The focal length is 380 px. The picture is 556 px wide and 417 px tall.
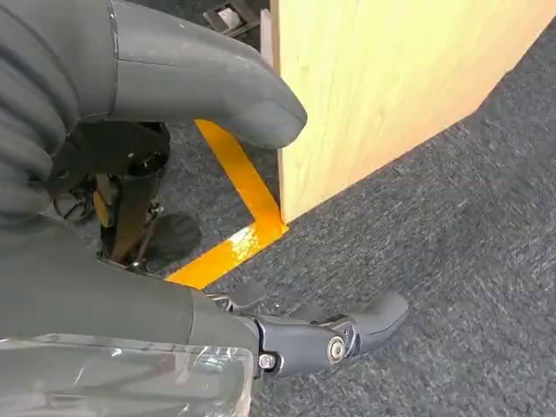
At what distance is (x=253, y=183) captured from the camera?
875 mm

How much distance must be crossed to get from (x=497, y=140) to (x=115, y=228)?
0.852m

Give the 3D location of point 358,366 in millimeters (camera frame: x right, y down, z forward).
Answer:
(160, 313, 731)

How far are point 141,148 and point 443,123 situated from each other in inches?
26.75

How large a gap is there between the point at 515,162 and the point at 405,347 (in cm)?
51.2

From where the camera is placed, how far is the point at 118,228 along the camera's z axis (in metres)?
0.597

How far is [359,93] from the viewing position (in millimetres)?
510

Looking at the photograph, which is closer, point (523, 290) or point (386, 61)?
point (386, 61)

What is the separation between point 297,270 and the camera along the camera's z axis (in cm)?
80.2

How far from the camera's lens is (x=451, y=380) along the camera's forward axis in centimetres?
71.0

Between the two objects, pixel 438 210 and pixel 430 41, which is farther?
pixel 438 210

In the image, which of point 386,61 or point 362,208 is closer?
point 386,61

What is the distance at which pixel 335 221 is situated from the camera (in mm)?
832

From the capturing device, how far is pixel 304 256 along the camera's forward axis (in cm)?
81.0

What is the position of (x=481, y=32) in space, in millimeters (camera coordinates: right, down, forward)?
(311, -269, 548)

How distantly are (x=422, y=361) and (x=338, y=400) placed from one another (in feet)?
0.605

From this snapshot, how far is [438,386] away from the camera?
708mm

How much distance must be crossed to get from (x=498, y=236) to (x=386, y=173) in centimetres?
28.5

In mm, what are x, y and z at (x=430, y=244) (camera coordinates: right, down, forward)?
(336, 79, 801)

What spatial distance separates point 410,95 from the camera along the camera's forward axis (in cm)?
60.7

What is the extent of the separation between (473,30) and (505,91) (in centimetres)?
48.6
